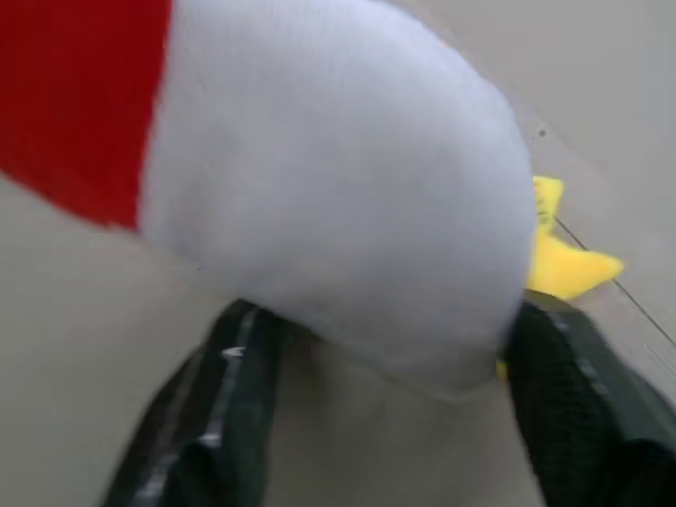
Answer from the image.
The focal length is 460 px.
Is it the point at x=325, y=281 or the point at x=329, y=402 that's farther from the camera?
Of the point at x=325, y=281 and the point at x=329, y=402, the one with the larger depth is the point at x=329, y=402.
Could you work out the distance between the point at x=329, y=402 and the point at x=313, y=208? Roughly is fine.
The point at x=329, y=402 and the point at x=313, y=208 sit about 44 millimetres from each other.
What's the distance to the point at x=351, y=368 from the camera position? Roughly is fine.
The z-distance from the camera to the point at x=351, y=368 is 95 millimetres.
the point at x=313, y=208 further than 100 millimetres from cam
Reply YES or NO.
NO
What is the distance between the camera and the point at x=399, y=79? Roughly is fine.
The point at x=399, y=79 appears at a camera distance of 65 millimetres.
